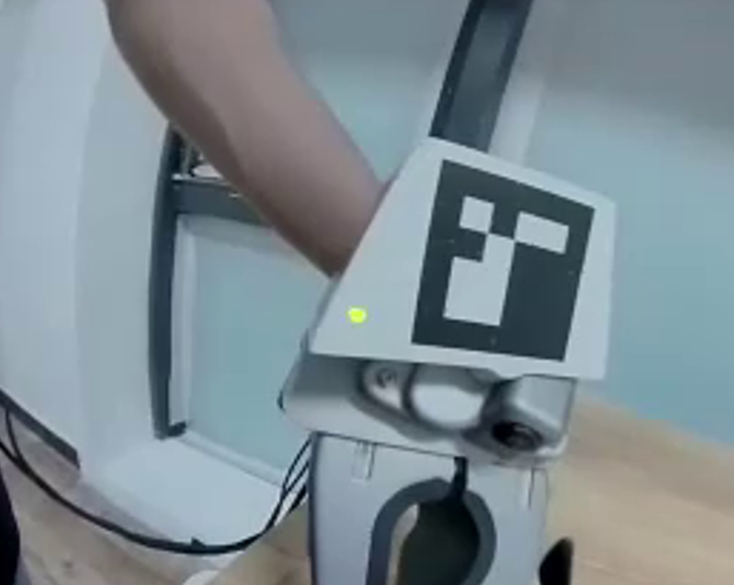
**Say the depth of point 621,369. Give it in mm.**
roughly 864 mm

**Measured from the camera, is point 581,415 farther than point 435,221?**
yes

**please estimate depth for point 684,246
Give it in mm.**
roughly 786 mm

**Which of point 207,438 or point 575,278 is the shorter distance from the camera?**
point 575,278

**What's the depth of point 661,492 in this frame? Give it in mm.**
roughly 323 mm

**Give me the direct distance from point 435,221 to point 661,492. Give it in mm.**
roughly 394 mm

**Estimate the distance that separates point 207,438 and point 621,369. Give it in mm.**
roughly 1422 mm

